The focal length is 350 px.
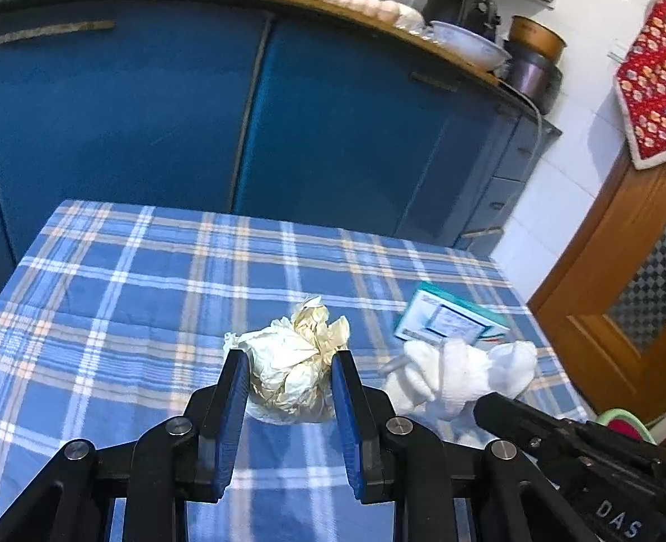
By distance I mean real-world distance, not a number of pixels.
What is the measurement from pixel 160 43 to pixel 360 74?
32.3 cm

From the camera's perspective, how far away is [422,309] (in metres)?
0.275

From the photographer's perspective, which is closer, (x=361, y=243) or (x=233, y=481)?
(x=233, y=481)

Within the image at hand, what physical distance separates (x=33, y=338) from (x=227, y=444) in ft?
0.682

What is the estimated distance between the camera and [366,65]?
19.78 inches

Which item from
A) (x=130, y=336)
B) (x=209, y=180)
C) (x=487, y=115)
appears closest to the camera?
(x=130, y=336)

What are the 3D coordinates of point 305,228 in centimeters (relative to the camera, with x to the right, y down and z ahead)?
(-3.0, -4.6, 37.6)

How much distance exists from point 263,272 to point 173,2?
1.130 feet

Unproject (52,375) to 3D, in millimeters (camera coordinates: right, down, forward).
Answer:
(-180, 70, 162)

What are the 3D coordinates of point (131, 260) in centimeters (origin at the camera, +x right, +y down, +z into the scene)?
(-17.3, -0.9, 26.2)

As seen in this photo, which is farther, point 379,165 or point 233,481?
point 379,165

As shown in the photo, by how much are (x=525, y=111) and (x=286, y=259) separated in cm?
97.2

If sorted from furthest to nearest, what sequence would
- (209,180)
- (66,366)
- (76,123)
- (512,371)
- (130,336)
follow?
1. (209,180)
2. (76,123)
3. (130,336)
4. (66,366)
5. (512,371)

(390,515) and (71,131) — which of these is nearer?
(390,515)

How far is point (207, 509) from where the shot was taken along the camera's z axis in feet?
0.476

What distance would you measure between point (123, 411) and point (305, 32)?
1.638ft

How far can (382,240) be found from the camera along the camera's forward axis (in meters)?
0.408

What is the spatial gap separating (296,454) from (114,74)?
440 mm

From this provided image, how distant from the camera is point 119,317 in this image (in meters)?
0.217

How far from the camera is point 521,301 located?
1.340ft

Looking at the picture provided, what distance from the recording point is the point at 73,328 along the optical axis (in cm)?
19.4

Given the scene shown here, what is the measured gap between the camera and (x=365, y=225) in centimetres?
80.0

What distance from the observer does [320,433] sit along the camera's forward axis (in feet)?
0.671
